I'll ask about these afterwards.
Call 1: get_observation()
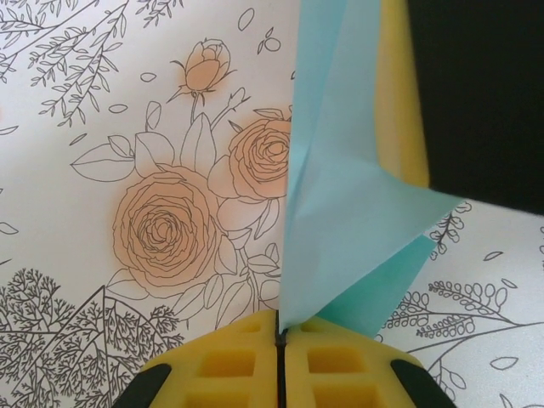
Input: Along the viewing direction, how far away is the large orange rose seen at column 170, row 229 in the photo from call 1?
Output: Its depth is about 4.3 inches.
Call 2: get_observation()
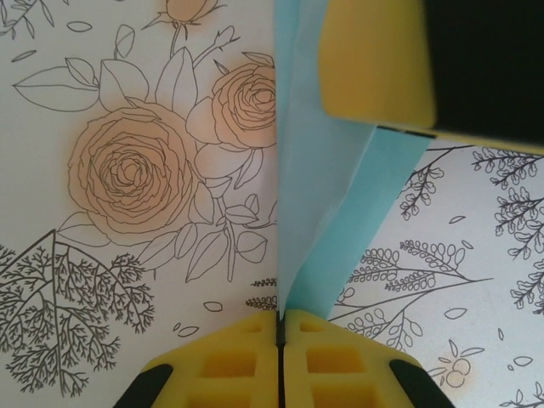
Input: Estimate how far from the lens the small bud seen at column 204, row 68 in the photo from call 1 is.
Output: 4.4 inches or so.
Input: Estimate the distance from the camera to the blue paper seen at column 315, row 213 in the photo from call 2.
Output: That's 3.8 inches.
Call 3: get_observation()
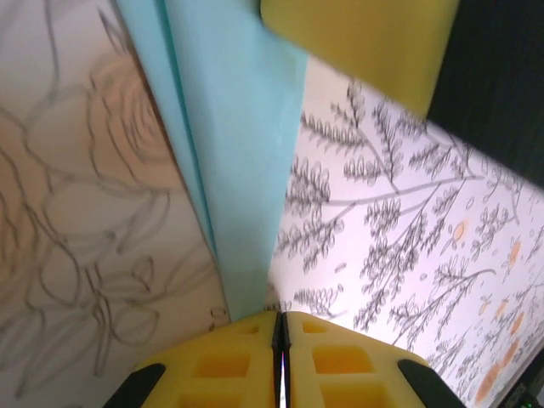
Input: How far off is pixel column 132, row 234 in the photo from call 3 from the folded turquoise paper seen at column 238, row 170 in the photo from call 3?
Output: Approximately 1.0 inches.
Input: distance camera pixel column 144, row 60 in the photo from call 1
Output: 4.7 inches, roughly.
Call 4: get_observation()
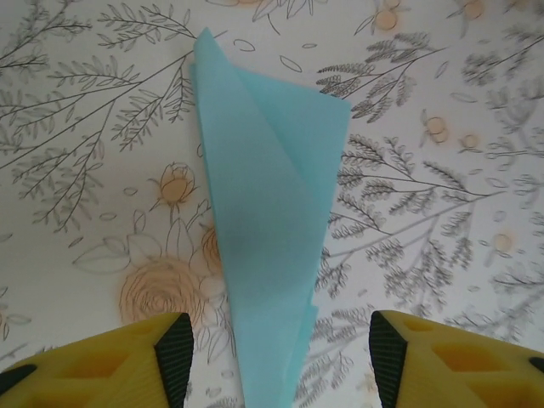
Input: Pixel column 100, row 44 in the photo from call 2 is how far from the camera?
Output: Estimated at 3.9 inches.
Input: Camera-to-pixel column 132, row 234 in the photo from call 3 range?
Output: The depth is 2.5 inches.
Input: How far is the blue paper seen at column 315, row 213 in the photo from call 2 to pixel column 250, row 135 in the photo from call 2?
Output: I get 1.2 inches.
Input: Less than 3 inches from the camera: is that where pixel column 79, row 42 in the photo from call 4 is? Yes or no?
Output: No.
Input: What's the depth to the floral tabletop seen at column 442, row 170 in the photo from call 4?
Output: The camera is 6.6 inches from the floral tabletop seen at column 442, row 170 in the photo from call 4.
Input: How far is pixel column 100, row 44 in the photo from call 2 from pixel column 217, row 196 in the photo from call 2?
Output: About 2.3 inches apart.
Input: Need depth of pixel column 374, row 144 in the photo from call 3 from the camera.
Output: I'd say 3.8 inches.
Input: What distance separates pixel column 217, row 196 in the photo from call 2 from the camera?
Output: Approximately 3.9 inches.
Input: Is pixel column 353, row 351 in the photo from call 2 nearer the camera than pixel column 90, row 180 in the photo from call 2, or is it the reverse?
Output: Pixel column 353, row 351 in the photo from call 2.
